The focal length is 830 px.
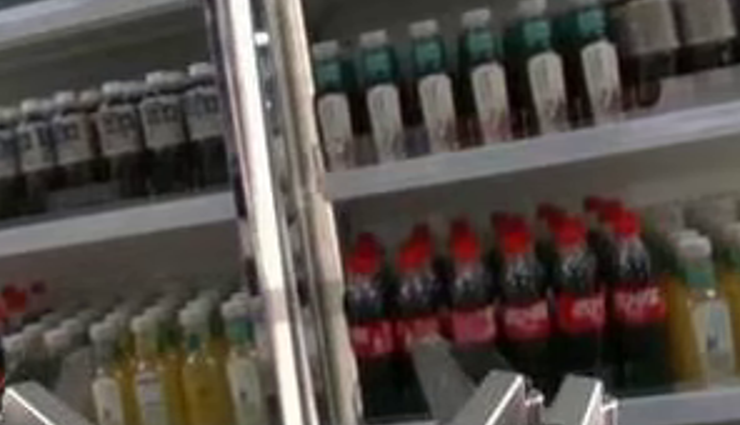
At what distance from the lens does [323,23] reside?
142.8cm

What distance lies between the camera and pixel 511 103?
3.942 feet

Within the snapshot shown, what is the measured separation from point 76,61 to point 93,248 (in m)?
0.352

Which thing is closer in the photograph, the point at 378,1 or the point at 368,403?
the point at 368,403

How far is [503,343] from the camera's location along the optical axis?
3.850ft

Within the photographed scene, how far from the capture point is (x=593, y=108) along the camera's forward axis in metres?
1.175

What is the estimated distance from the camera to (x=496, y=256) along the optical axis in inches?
46.76

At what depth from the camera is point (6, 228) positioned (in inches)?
48.41

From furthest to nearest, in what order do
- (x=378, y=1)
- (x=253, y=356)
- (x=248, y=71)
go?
(x=378, y=1)
(x=253, y=356)
(x=248, y=71)

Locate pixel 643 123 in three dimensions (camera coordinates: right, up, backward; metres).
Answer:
(0.342, 0.114, -1.122)

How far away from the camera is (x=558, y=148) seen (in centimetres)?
114.0

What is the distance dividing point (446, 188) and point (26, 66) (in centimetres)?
79.4

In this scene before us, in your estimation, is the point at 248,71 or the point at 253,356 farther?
the point at 253,356

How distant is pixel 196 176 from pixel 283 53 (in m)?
0.261

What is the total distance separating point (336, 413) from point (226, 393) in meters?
0.167

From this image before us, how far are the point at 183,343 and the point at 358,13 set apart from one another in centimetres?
62.9

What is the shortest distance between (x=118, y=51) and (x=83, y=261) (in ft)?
1.313

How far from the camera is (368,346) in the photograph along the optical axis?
45.80 inches

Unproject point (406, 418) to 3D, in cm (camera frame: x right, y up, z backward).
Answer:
(4.4, -28.0, -116.5)

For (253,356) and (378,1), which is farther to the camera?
(378,1)

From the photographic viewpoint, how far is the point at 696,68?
1176mm

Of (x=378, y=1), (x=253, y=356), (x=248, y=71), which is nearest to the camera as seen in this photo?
(x=248, y=71)

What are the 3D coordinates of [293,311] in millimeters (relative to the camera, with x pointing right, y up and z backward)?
(-101, -126, -1068)
